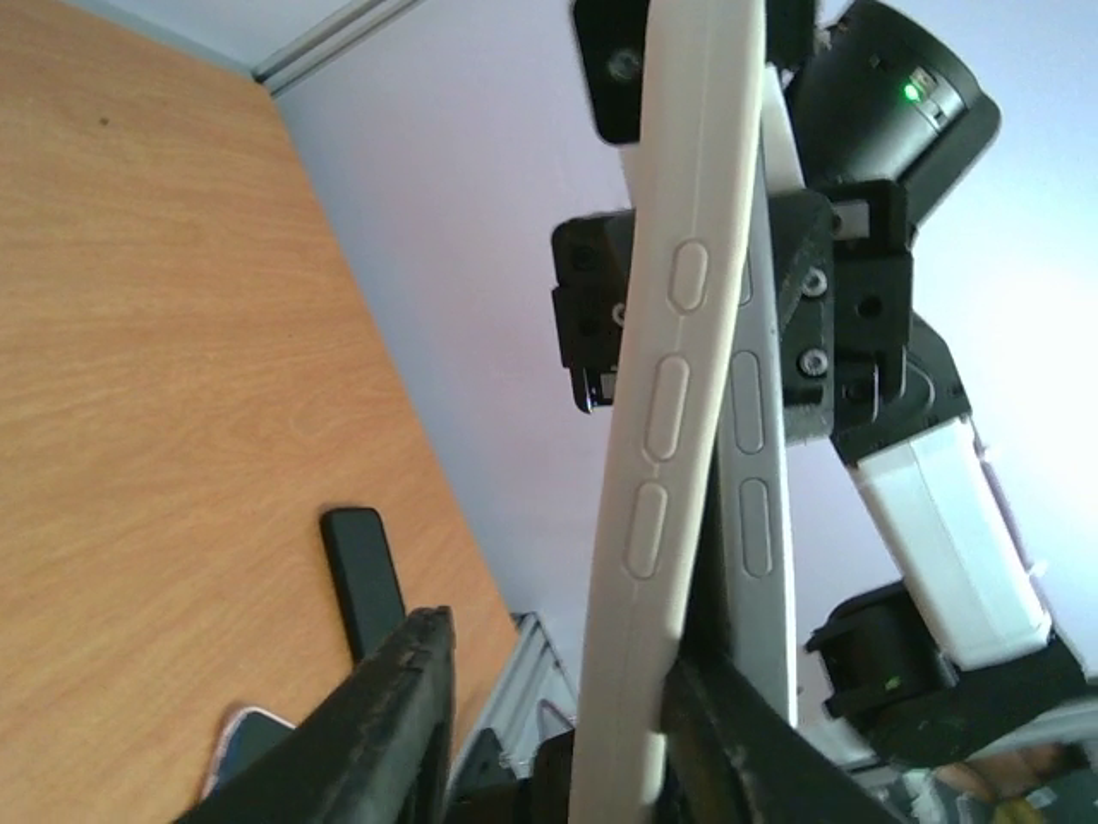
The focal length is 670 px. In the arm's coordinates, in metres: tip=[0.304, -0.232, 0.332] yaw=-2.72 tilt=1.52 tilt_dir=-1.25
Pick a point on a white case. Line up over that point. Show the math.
White case: at (707, 43)
Spot straight below the gripper: (548, 645)
Error right in the picture ≈ -0.055 m (measured parallel to the ground, though from here the point appears right of the landing spot)
Error up in the picture ≈ 0.024 m
Picture right, in the arm's axes = (cos(yaw), sin(yaw)) = (cos(-2.72), sin(-2.72)) = (-0.912, -0.409)
Picture up, in the arm's axes = (-sin(yaw), cos(yaw)) = (0.409, -0.912)
Move = error right · picture right + error up · picture up = -0.055 · (-0.912, -0.409) + 0.024 · (0.409, -0.912) = (0.060, 0.001) m
Target = tip + move = (0.304, -0.232) + (0.060, 0.001) = (0.364, -0.231) m
Length of the move = √(0.060² + 0.001²) = 0.060 m
Already lined up (within 0.02 m)? 0.060 ≥ 0.02, so no
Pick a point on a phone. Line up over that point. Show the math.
Phone: at (253, 730)
Spot straight below the gripper: (548, 645)
Error right in the picture ≈ 0.178 m (measured parallel to the ground, though from here the point appears left of the landing spot)
Error up in the picture ≈ 0.175 m (measured parallel to the ground, though from here the point appears below the landing spot)
Picture right, in the arm's axes = (cos(yaw), sin(yaw)) = (cos(-2.72), sin(-2.72)) = (-0.912, -0.409)
Picture up, in the arm's axes = (-sin(yaw), cos(yaw)) = (0.409, -0.912)
Move = error right · picture right + error up · picture up = 0.178 · (-0.912, -0.409) + 0.175 · (0.409, -0.912) = (-0.091, -0.232) m
Target = tip + move = (0.304, -0.232) + (-0.091, -0.232) = (0.213, -0.464) m
Length of the move = √((-0.091)² + (-0.232)²) = 0.249 m
Already lined up (within 0.02 m)? 0.249 ≥ 0.02, so no
